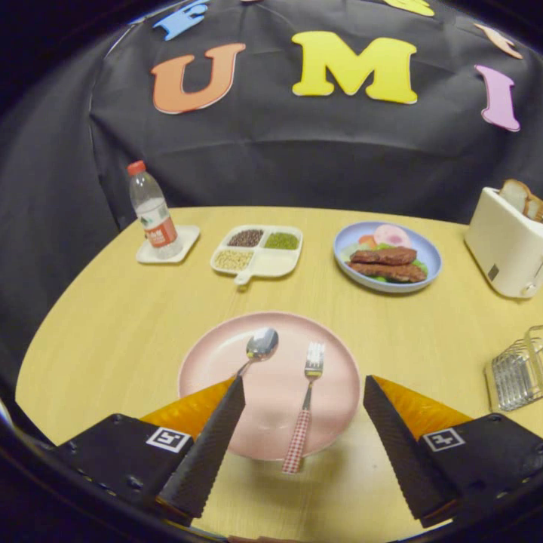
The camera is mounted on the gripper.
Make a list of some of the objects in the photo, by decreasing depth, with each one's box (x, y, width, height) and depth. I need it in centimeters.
1. blue bowl: [333, 221, 109, 72], 44.0 cm
2. white divided tray: [210, 225, 93, 61], 41.4 cm
3. plastic bottle: [127, 161, 56, 98], 33.2 cm
4. metal spoon: [237, 327, 41, 48], 28.8 cm
5. fork with checkered handle: [282, 342, 43, 132], 26.6 cm
6. pink plate: [178, 311, 183, 150], 25.0 cm

